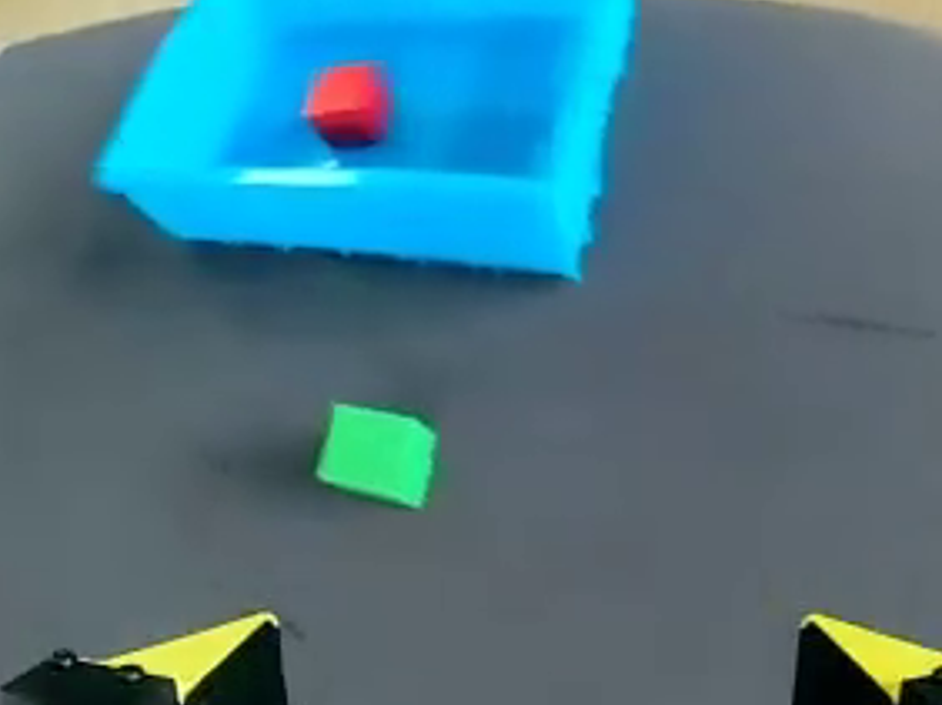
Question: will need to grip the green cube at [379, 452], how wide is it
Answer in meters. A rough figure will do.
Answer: My estimate is 0.04 m.

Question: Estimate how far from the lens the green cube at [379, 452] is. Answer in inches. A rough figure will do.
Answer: The depth is 10 in.

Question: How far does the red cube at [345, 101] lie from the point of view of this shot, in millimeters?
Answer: Somewhere near 302 mm.

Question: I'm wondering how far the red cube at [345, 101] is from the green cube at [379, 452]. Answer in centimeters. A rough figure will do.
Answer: I get 17 cm.

